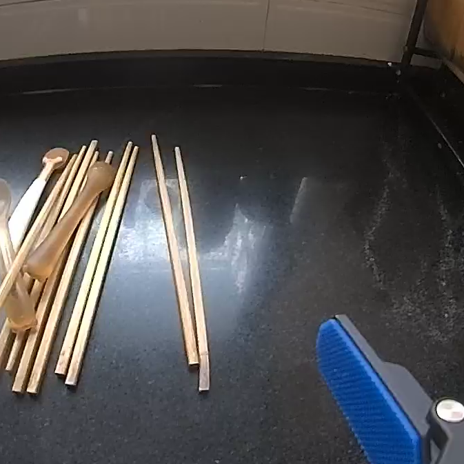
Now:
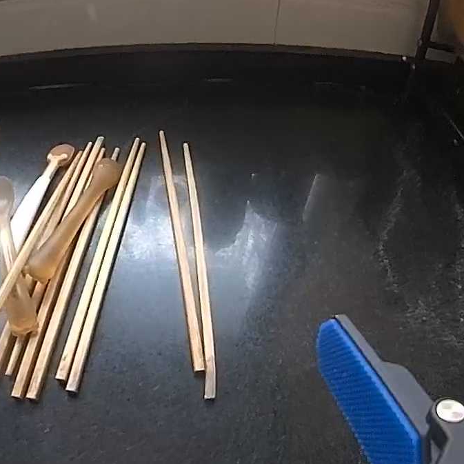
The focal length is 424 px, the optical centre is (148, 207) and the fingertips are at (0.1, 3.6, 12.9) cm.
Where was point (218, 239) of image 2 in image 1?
[209, 239]
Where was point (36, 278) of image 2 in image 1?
[34, 277]
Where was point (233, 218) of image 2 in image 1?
[222, 219]
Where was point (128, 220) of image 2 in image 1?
[122, 221]
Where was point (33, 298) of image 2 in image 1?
[31, 296]
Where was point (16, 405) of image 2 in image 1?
[16, 400]
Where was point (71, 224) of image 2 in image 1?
[67, 225]
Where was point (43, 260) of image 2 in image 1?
[40, 259]
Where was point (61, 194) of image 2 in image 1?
[56, 195]
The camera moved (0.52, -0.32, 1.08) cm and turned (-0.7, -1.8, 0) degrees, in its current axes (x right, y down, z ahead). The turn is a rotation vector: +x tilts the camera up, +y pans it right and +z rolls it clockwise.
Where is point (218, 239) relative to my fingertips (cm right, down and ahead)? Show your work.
Match in image 1: (209, 239)
Lens distortion: small
Corrected for the turn = (209, 239) rotated by (0.7, 1.8, 0) degrees = (223, 234)
Parallax in x = 223 - 218 = 5 px, too small to triangulate
Depth: about 32.7 cm
Right of the camera = (x - centre x) * depth / focal length = (218 - 148) * 32.7 / 424 = 5.4 cm
Down from the camera = (y - centre y) * depth / focal length = (239 - 207) * 32.7 / 424 = 2.5 cm
Offset = (right, down, depth) - fingertips = (5.4, 2.5, 32.7) - (0.1, 3.6, 12.9) = (5.3, -1.1, 19.8) cm
Between the fingers? no
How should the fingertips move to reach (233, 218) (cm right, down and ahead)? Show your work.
Match in image 1: (222, 219)
Lens distortion: small
Corrected for the turn = (222, 219) rotated by (0.7, 1.8, 0) degrees = (236, 214)
Parallax in y = 214 - 218 = -4 px, too small to triangulate
Depth: about 34.0 cm
Right of the camera = (x - centre x) * depth / focal length = (233 - 148) * 34.0 / 424 = 6.8 cm
Down from the camera = (y - centre y) * depth / focal length = (218 - 207) * 34.0 / 424 = 0.9 cm
Offset = (right, down, depth) - fingertips = (6.8, 0.9, 34.0) - (0.1, 3.6, 12.9) = (6.7, -2.7, 21.1) cm
Between the fingers? no
